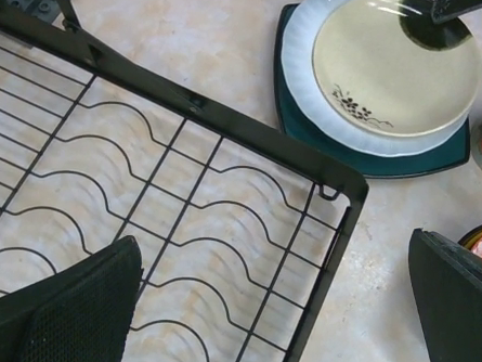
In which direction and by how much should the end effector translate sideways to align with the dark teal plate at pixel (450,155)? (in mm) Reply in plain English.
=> The off-center distance of the dark teal plate at pixel (450,155) from the gripper centerline is 155 millimetres right.
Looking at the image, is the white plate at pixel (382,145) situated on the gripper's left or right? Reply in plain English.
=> Measured against the claw, the white plate at pixel (382,145) lies right.
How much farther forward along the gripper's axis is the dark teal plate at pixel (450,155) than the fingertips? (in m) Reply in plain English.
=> Projected onto the approach axis, the distance from the fingertips to the dark teal plate at pixel (450,155) comes to 0.215 metres.
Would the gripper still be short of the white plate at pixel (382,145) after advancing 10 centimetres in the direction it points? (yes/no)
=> Yes
